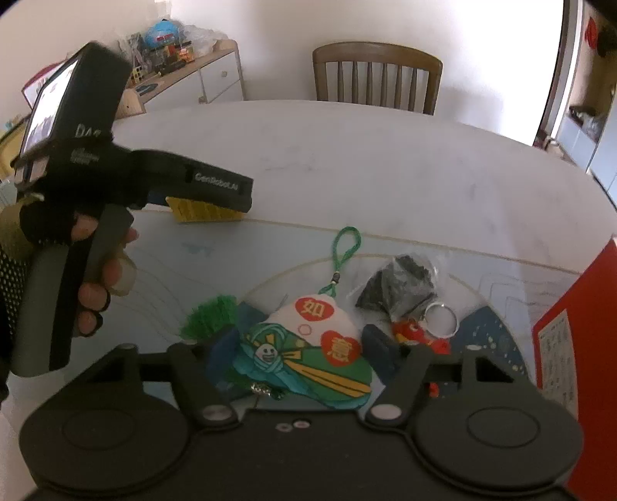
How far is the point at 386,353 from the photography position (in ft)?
0.329

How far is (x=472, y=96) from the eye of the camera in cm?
83.8

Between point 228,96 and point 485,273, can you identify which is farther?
point 228,96

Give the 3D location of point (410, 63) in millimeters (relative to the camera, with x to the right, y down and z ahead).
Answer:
(366, -682, 751)

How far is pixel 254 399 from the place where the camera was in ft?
0.537

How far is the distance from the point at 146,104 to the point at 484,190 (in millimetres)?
721

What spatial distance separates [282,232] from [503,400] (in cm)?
22.2

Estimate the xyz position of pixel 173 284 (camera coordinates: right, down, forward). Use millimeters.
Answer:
(-110, 18, 227)

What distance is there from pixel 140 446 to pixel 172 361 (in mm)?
41

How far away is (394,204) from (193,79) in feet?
2.584

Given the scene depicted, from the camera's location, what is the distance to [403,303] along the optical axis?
0.165m

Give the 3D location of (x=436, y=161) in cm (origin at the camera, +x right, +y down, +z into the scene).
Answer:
(16.5, -12.6, 31.2)

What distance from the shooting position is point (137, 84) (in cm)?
67.0

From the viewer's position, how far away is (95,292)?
14.0 centimetres

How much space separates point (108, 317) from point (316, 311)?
193 millimetres

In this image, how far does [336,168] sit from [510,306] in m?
0.229

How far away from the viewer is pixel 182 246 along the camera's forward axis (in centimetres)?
25.3

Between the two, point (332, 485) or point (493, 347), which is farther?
point (493, 347)

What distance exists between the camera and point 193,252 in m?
0.247

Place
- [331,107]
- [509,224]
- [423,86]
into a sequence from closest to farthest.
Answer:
[509,224], [331,107], [423,86]

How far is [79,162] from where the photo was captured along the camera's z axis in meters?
0.102

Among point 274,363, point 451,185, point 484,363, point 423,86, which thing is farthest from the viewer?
point 423,86

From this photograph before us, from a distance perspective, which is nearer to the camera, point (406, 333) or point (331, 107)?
point (406, 333)
